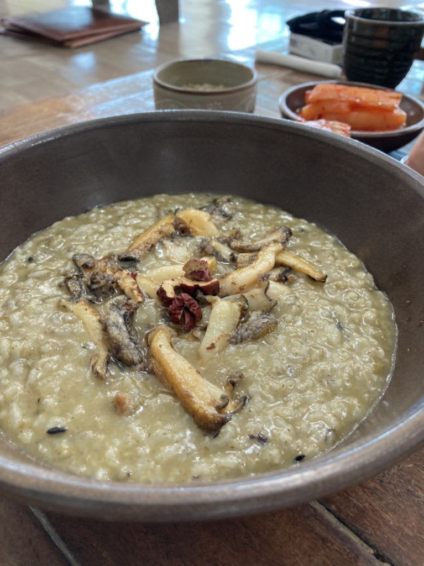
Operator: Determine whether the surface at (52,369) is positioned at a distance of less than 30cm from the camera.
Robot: No
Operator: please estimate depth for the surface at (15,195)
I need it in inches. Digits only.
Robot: 21.0
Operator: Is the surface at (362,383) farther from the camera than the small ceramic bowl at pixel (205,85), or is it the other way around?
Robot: small ceramic bowl at pixel (205,85)
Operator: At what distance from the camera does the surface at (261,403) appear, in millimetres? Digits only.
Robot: 448
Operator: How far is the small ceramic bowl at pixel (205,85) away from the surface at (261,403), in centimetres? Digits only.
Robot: 37.3
